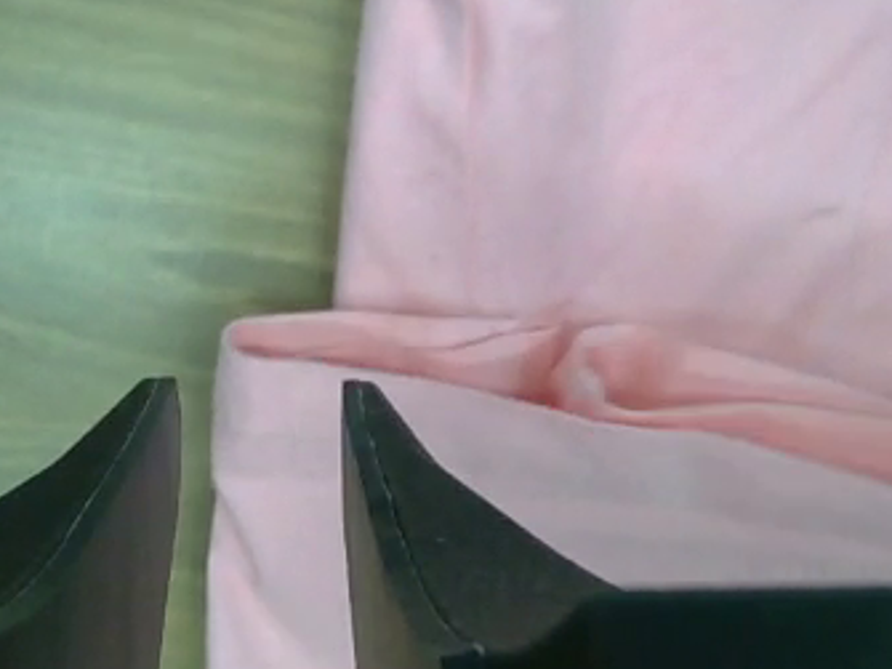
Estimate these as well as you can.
Question: In which direction and by how much should the end effector translate sideways to align with the pink cloth located at (754, 102)? (Unit: inches) Tell me briefly.
Answer: Around 5.5 inches right.

Question: Teleop check — nudging the hand 10 inches forward, would it still be short of the pink cloth located at (754, 102)? (yes/no)
Answer: No.

